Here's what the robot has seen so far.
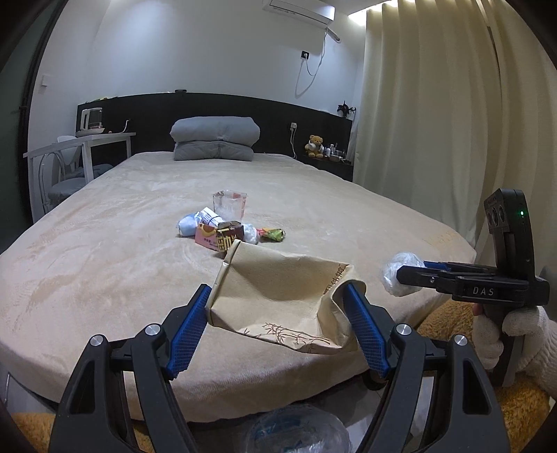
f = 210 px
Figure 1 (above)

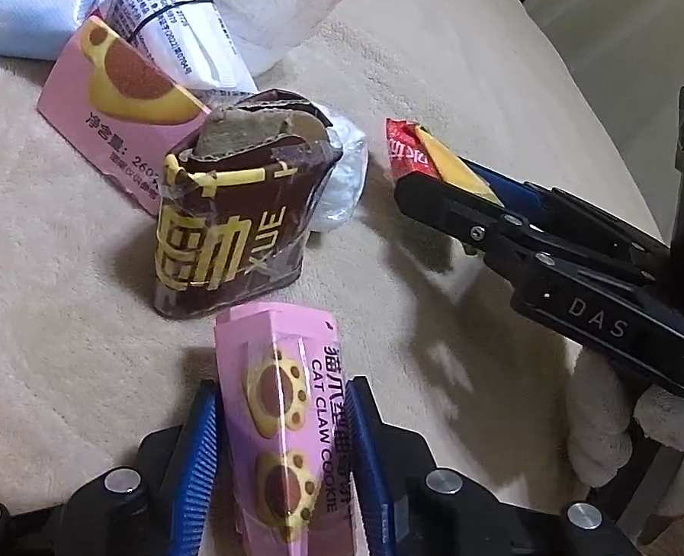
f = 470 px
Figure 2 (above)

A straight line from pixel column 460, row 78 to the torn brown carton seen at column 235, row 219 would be 31 centimetres long.
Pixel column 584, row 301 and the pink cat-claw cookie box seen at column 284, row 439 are 10 centimetres apart.
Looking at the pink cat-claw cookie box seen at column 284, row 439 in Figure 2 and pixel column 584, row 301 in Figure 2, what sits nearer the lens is the pink cat-claw cookie box seen at column 284, row 439 in Figure 2.
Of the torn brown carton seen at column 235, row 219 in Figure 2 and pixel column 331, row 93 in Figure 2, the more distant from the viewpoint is pixel column 331, row 93 in Figure 2.
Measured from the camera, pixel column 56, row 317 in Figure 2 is 11 centimetres away.
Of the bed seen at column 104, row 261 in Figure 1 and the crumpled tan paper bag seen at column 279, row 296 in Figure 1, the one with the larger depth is the bed.
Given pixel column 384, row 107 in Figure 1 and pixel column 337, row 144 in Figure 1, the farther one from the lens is pixel column 337, row 144 in Figure 1.
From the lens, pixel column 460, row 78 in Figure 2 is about 35 centimetres away.
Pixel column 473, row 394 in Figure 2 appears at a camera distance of 20 centimetres.
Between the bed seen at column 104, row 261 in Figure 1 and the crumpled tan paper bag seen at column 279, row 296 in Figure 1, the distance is 32 centimetres.
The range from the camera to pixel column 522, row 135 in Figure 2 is 40 centimetres.
